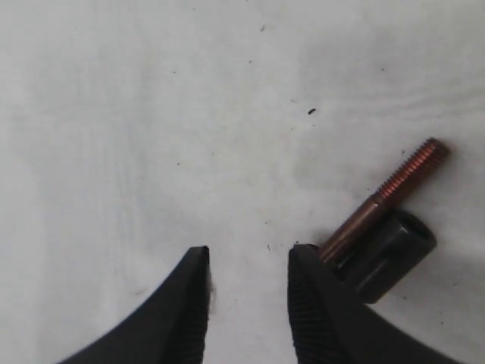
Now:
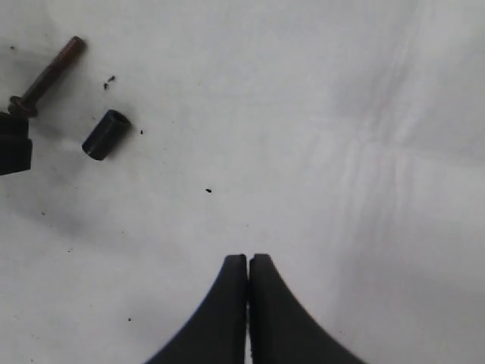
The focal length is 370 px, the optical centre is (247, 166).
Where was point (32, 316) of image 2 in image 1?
out of view
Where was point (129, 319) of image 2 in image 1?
out of view
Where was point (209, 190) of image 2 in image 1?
out of view
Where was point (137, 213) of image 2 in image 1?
out of view
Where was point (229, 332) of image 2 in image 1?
on the gripper
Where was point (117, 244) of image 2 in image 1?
out of view
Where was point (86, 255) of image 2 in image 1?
out of view
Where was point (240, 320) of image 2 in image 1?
on the gripper
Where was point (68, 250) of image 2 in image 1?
out of view
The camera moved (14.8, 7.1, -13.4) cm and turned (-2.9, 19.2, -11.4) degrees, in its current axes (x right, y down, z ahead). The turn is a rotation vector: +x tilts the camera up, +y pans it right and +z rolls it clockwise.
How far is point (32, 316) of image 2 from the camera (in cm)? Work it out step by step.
Match in image 1: out of view, so can't triangulate
Estimated depth ≈ 31.9 cm
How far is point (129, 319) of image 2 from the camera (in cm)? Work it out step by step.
Match in image 1: out of view, so can't triangulate
Estimated depth ≈ 30.1 cm
